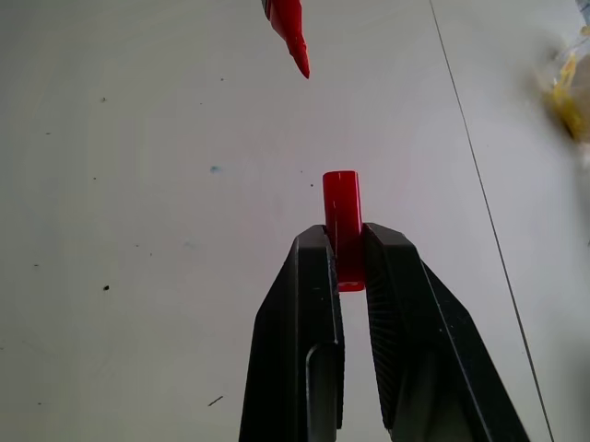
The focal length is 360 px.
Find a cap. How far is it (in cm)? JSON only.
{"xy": [343, 221], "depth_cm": 9.7}
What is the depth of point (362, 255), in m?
0.094
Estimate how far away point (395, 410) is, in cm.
6.6
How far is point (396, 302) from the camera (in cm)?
6.5
